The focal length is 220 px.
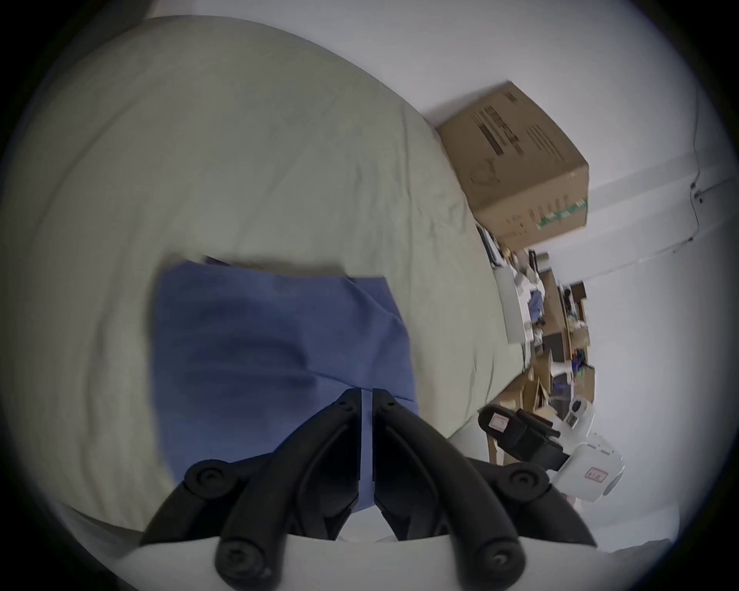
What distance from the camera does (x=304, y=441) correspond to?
63 mm

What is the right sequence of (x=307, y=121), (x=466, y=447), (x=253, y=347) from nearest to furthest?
(x=253, y=347)
(x=307, y=121)
(x=466, y=447)

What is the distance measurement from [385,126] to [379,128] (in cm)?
4.3

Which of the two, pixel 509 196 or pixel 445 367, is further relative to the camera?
pixel 509 196

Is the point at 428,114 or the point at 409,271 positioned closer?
the point at 409,271

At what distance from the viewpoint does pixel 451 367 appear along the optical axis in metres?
0.345

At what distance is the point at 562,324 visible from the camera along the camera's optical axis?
126.9 cm

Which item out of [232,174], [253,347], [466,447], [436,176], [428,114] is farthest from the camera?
[428,114]

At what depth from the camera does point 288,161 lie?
22.2 centimetres

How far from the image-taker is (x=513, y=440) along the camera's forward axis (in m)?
0.176

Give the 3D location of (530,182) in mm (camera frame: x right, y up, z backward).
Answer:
(544, 388, -544)

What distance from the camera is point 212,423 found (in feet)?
0.361

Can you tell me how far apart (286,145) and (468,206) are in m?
0.702

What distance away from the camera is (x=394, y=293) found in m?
0.286

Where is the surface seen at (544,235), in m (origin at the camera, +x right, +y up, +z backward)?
(0.846, 0.298, -0.816)

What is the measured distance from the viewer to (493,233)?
32.65 inches

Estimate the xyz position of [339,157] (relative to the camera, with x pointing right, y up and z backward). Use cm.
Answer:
(-4.6, 21.0, -28.7)

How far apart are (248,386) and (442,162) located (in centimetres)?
83.1

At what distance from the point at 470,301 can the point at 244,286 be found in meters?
0.448

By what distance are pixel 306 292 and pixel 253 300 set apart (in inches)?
1.93

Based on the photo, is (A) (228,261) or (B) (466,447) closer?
(A) (228,261)

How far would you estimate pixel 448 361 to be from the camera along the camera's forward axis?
34.3 centimetres

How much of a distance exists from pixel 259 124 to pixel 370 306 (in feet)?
0.918
